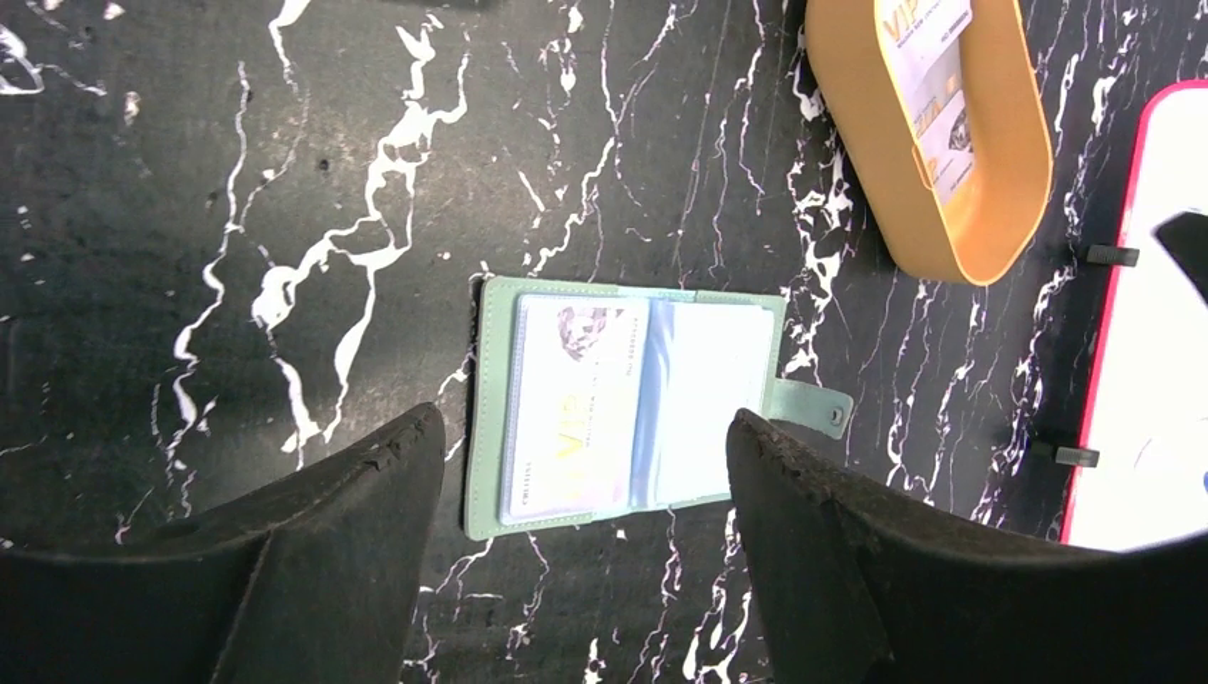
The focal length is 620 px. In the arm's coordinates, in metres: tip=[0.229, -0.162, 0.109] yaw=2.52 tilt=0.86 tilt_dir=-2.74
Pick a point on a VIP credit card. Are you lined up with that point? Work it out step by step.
VIP credit card: pixel (580, 334)
Going straight down, the gripper lands at: (452, 357)
Error right in the picture ≈ 0.050 m
Error up in the picture ≈ 0.006 m
Picture right, in the arm's axes = (cos(yaw), sin(yaw)) = (cos(2.52), sin(2.52)) = (-0.813, 0.582)
Picture up, in the arm's axes = (-sin(yaw), cos(yaw)) = (-0.582, -0.813)
Move = error right × picture right + error up × picture up = 0.050 × (-0.813, 0.582) + 0.006 × (-0.582, -0.813) = (-0.044, 0.024) m
Goal = tip + move = (0.229, -0.162) + (-0.044, 0.024) = (0.185, -0.138) m
Distance to move = √((-0.044)² + 0.024²) = 0.050 m
Lined up (within 0.02 m)? 0.050 ≥ 0.02, so no
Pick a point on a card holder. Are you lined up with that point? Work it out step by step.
Card holder: pixel (623, 369)
Going straight down, the gripper lands at: (452, 357)
Error right in the picture ≈ 0.070 m
Error up in the picture ≈ -0.010 m
Picture right, in the arm's axes = (cos(yaw), sin(yaw)) = (cos(2.52), sin(2.52)) = (-0.813, 0.582)
Picture up, in the arm's axes = (-sin(yaw), cos(yaw)) = (-0.582, -0.813)
Move = error right × picture right + error up × picture up = 0.070 × (-0.813, 0.582) + (-0.010) × (-0.582, -0.813) = (-0.051, 0.049) m
Goal = tip + move = (0.229, -0.162) + (-0.051, 0.049) = (0.178, -0.113) m
Distance to move = √((-0.051)² + 0.049²) = 0.071 m
Lined up (within 0.02 m)? 0.071 ≥ 0.02, so no
